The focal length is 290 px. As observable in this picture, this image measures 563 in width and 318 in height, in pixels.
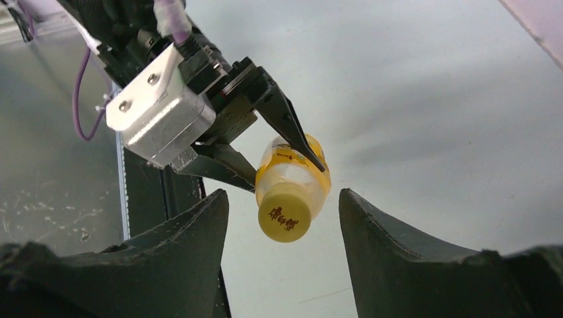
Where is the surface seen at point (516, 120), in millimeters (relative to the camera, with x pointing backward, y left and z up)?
(-501, -412, 70)

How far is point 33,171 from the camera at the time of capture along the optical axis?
48.4 cm

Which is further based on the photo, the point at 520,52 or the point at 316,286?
the point at 520,52

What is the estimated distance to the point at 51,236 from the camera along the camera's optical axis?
1.437ft

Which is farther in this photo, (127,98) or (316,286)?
(316,286)

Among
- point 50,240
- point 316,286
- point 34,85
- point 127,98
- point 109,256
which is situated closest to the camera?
point 109,256

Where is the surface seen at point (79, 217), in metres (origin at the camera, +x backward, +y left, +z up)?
(-0.449, 0.325, -0.093)

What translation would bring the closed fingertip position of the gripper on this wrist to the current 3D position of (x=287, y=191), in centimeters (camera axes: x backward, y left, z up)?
(-0.4, -0.3, 0.0)

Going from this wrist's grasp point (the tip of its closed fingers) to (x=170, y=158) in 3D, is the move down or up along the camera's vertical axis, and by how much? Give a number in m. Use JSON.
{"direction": "up", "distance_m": 0.018}

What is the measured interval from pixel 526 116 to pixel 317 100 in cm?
37.3

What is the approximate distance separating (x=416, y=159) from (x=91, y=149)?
561 mm

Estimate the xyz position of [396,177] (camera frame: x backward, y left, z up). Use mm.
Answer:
(-464, -182, -30)

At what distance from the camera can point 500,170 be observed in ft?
1.522

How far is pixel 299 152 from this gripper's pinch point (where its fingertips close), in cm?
9.5

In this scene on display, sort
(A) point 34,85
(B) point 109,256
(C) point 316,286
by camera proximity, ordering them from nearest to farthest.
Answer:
(B) point 109,256 < (C) point 316,286 < (A) point 34,85

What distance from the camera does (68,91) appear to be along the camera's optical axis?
554mm

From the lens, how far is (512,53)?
1.846 ft

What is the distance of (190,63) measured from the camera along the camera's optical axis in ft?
0.435

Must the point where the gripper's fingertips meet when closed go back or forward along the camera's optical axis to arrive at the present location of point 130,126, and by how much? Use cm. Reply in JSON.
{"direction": "back", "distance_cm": 1.9}

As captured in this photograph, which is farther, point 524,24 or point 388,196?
point 524,24

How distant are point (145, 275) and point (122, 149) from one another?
0.504 m

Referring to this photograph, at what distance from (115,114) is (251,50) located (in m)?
0.489

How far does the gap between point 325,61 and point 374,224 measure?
20.51 inches

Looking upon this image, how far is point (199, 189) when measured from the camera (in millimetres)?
466

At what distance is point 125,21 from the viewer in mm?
199

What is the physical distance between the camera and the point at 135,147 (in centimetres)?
13.4

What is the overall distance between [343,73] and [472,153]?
0.267 metres
